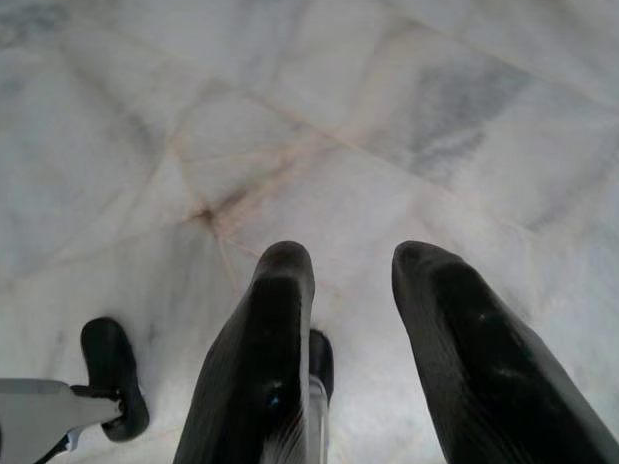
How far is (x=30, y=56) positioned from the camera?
849mm

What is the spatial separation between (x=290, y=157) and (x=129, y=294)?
1.140ft

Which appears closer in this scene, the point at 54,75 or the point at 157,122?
the point at 157,122

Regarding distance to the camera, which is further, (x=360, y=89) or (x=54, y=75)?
(x=54, y=75)

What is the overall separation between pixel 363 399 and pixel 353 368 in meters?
0.048

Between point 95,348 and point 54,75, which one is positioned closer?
point 95,348

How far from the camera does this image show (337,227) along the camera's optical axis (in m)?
0.651

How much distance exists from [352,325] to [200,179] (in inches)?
13.61

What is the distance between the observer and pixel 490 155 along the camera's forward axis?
652mm

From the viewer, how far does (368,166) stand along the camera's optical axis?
0.660m

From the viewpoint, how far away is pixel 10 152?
77.7 centimetres

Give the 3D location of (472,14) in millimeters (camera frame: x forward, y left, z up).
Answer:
(730, -299, 399)

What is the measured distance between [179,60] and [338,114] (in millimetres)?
335

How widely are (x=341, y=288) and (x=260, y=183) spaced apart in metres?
0.217

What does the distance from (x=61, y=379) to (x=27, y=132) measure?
486 mm

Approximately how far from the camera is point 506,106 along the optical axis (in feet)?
2.199

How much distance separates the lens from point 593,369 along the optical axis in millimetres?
612

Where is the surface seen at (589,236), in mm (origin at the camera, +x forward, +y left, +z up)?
(632, -443, -7)

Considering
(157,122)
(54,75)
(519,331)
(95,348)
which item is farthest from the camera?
(54,75)

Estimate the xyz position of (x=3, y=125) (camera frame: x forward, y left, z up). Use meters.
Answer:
(0.812, 0.621, 0.216)

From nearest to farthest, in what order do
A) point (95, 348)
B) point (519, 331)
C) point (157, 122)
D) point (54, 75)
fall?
point (519, 331), point (95, 348), point (157, 122), point (54, 75)

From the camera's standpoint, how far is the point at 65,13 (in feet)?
2.808

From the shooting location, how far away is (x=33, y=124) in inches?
31.38
